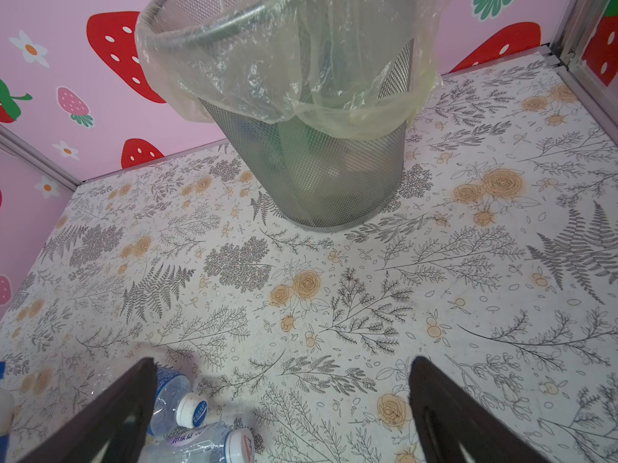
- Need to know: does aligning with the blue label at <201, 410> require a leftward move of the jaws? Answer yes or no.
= yes
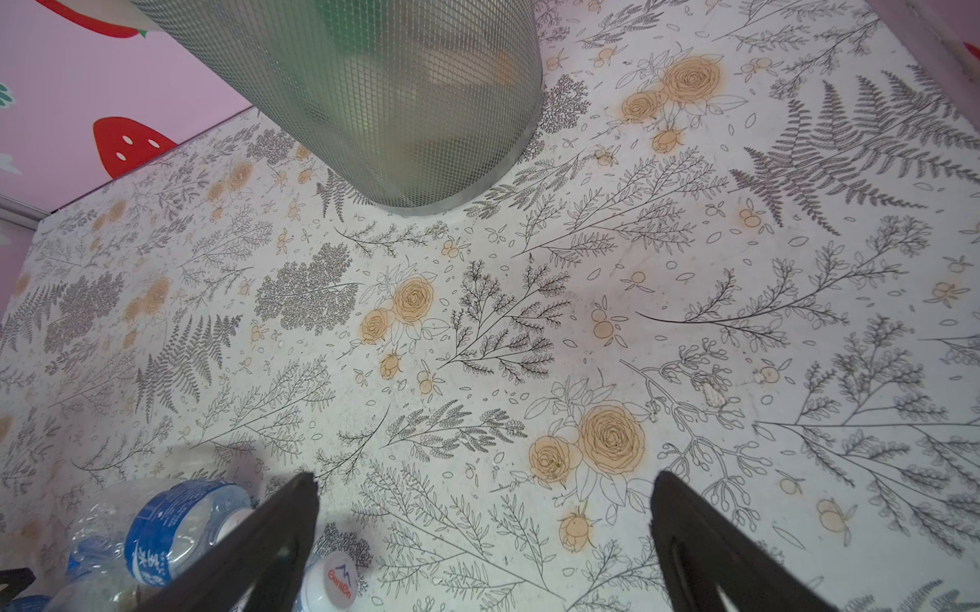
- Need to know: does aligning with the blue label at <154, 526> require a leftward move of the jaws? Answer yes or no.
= yes
